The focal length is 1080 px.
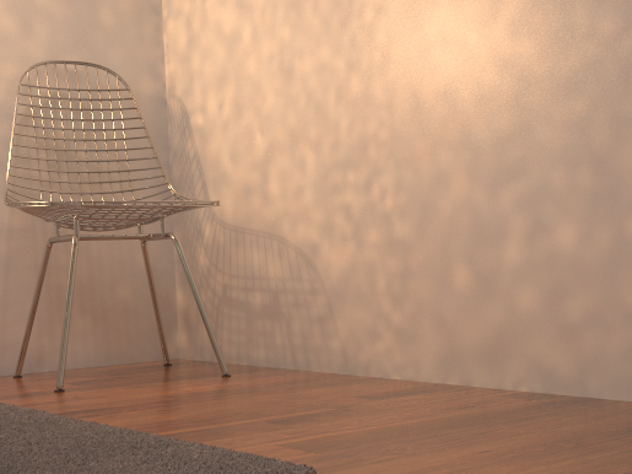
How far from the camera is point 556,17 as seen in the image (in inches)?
89.9

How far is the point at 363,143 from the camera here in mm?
2761

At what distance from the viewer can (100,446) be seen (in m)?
1.70

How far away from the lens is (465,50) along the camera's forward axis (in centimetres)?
249

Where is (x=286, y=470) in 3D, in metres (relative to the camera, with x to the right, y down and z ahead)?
(-0.04, 0.32, 1.44)

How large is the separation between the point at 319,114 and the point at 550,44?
771 mm

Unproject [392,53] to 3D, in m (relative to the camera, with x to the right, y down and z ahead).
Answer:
(0.18, -0.44, 2.68)

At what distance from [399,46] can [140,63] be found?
1090 mm

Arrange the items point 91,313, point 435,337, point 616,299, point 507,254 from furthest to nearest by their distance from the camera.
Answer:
point 91,313 → point 435,337 → point 507,254 → point 616,299

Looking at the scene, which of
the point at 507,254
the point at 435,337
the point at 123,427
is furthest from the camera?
the point at 435,337

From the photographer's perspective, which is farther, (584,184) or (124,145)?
(124,145)

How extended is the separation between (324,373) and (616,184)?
3.33 ft

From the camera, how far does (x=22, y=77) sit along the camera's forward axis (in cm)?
314

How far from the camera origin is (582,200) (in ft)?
7.31

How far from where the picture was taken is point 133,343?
338 centimetres

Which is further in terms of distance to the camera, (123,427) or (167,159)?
(167,159)

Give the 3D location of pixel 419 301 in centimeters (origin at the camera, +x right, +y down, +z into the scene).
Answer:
(25, 16, 261)

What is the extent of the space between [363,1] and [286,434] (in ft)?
4.20

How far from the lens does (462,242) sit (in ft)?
8.19

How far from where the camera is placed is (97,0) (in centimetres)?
337

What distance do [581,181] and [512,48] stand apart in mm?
343

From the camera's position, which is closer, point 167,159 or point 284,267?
point 284,267

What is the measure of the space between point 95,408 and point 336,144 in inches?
37.8
